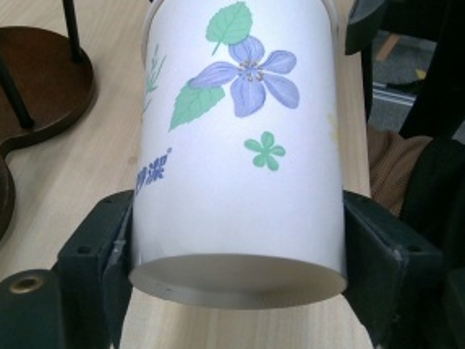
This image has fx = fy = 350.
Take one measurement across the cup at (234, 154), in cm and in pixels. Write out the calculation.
Actual size ~ 4.5 cm
Edges: (141, 154), (339, 154)
Size in the image = 339 - 141 = 198 px
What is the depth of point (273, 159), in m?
0.069
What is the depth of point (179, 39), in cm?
8.1
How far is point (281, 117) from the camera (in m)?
0.071
